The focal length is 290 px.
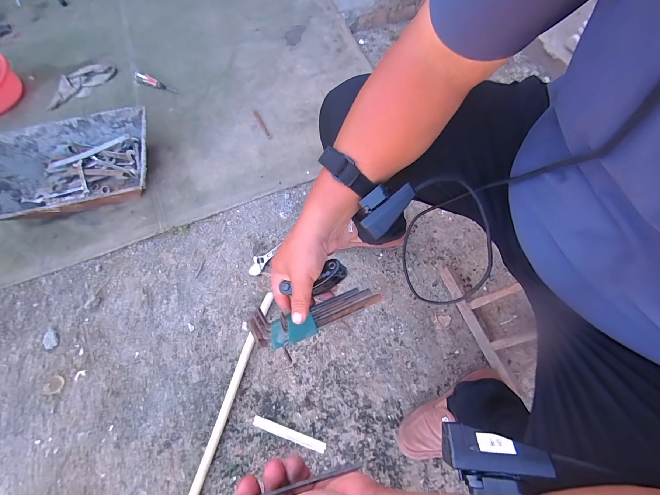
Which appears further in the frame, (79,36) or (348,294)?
(79,36)

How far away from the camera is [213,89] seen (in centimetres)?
96.3

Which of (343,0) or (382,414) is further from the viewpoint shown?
(343,0)

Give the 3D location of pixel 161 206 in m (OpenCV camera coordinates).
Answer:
(-0.490, -0.120, 0.836)

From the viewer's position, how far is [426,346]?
0.716 metres

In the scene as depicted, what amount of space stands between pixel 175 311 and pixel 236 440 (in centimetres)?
34.8

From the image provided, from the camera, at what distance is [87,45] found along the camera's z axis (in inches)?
40.92

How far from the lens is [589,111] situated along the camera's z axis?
0.198m

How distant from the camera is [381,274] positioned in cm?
76.4

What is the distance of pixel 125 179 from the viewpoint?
0.834 meters

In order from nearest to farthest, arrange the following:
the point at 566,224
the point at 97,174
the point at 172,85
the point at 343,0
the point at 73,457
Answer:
the point at 566,224
the point at 73,457
the point at 97,174
the point at 172,85
the point at 343,0

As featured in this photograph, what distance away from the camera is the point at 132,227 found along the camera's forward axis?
32.51 inches

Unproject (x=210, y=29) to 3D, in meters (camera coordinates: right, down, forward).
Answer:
(-0.452, -0.827, 1.089)

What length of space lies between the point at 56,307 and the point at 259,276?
0.539 m

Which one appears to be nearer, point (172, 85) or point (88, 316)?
point (88, 316)

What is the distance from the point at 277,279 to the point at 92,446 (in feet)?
2.182

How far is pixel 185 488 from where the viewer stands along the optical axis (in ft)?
2.006

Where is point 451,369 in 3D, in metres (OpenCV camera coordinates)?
(0.295, 0.295, 0.696)

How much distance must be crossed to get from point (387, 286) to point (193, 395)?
1.786ft

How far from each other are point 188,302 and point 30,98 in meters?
0.942

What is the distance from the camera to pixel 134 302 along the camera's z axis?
762mm

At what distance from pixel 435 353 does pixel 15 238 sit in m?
1.198

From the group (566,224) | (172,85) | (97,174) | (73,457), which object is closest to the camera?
(566,224)
